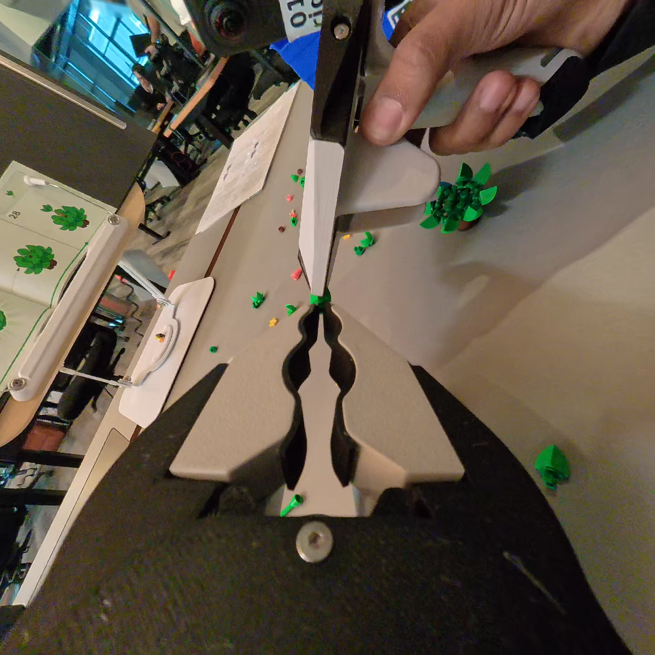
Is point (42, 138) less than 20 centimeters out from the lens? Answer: No
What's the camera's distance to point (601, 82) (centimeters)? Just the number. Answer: 19.1
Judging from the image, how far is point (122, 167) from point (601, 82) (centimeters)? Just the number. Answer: 44.8
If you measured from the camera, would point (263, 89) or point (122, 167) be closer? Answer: point (122, 167)
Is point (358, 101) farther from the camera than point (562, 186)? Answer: No
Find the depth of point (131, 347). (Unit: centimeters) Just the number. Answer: 296.0
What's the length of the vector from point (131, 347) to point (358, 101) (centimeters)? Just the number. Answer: 343.6
